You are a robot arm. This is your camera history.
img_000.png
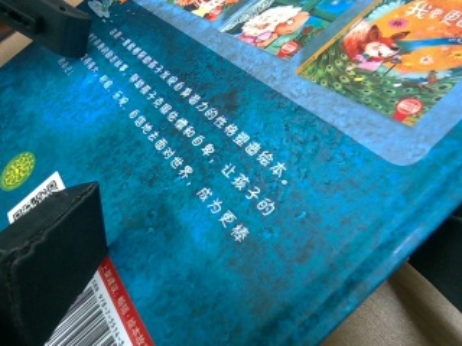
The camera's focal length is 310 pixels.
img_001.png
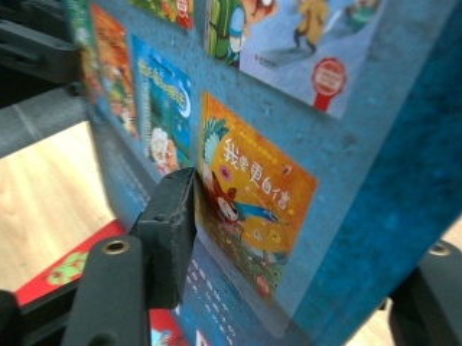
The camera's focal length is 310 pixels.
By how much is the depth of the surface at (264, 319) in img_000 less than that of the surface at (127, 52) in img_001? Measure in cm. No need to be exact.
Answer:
6 centimetres.
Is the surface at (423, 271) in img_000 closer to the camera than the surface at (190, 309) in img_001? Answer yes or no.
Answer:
Yes.
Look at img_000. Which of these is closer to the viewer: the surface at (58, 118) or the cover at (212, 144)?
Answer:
The cover at (212, 144).
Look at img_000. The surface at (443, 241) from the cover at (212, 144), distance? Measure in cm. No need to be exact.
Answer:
~6 centimetres.
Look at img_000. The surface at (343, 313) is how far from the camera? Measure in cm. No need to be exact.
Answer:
~6 centimetres.
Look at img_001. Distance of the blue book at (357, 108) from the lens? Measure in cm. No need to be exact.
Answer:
~5 centimetres.
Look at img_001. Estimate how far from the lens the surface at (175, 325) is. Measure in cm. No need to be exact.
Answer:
~25 centimetres.
